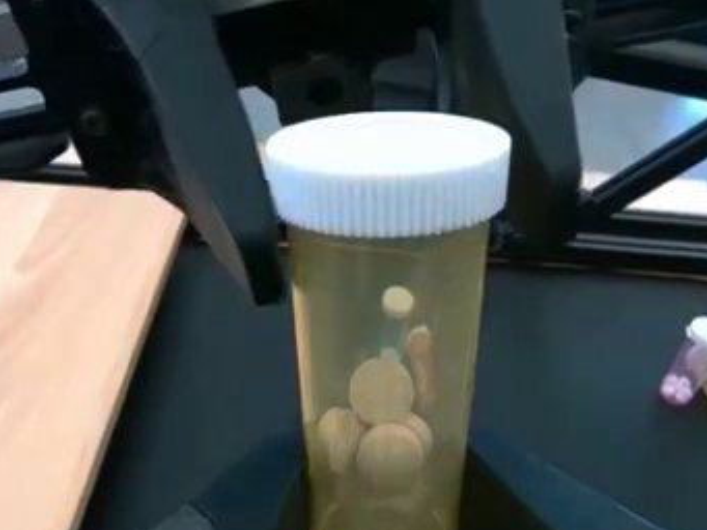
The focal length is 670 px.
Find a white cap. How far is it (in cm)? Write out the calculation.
Location: (382, 174)
Opposite edges: (266, 174), (506, 174)
Size in pixels = 506 - 266 = 240 px
Real size ≈ 2.6 cm
Distance = focal length × real size / size in pixels = 670 × 2.6 / 240 = 7.3 cm
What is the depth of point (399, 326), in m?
0.076
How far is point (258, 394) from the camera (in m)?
0.454
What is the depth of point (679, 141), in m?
0.521
